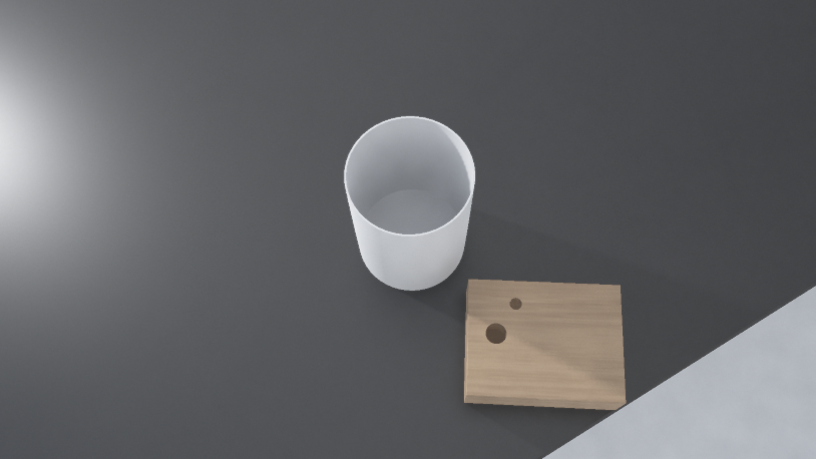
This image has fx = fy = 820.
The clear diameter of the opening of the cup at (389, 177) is 7.8 cm.
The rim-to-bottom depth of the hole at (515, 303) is 0.6 cm.
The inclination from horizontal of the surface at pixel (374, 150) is 90°.
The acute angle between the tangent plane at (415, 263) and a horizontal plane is 90°.
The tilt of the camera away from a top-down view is 20°.
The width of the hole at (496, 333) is 1.4 cm.
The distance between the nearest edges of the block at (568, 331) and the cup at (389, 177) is 1.7 cm.
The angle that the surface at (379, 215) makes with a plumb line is 90°.
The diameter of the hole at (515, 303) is 0.8 cm.
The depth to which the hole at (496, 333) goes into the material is 1.7 cm.
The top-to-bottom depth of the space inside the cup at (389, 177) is 11.4 cm.
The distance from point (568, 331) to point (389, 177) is 16.6 cm.
